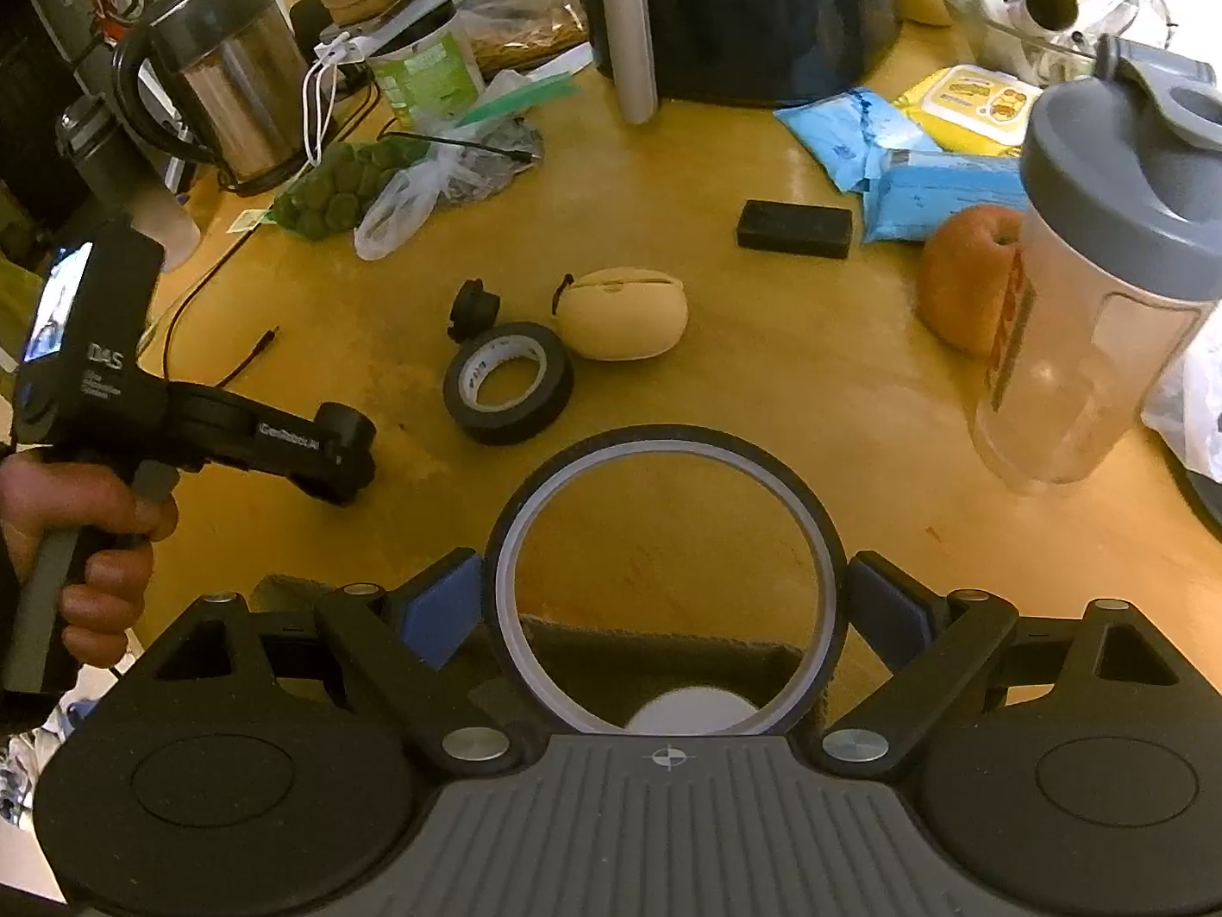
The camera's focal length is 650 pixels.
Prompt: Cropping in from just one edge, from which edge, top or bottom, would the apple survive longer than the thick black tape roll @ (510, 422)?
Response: bottom

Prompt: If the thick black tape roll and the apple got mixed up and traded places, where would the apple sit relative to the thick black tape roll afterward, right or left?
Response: left

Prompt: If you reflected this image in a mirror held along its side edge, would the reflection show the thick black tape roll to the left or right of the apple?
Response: right

